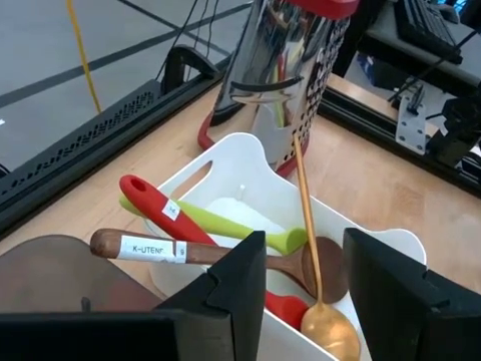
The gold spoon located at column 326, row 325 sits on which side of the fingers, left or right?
right
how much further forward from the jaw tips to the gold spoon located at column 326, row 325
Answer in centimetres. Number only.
9.9
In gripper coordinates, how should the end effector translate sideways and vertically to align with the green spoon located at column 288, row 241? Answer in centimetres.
0.3 right, 8.4 down
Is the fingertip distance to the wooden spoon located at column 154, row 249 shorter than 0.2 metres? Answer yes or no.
Yes.
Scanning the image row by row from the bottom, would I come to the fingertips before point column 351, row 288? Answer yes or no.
No.
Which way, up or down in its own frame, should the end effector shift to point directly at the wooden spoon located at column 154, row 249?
down
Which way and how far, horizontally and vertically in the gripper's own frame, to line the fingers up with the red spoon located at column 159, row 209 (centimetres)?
7.4 left, 2.1 down
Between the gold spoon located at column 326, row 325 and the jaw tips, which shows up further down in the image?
The gold spoon located at column 326, row 325.
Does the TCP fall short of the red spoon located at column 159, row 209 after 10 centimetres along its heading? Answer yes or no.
No.
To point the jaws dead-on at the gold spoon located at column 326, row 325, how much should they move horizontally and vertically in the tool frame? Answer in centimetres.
3.1 right, 13.1 down
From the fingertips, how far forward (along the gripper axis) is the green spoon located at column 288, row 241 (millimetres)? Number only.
146
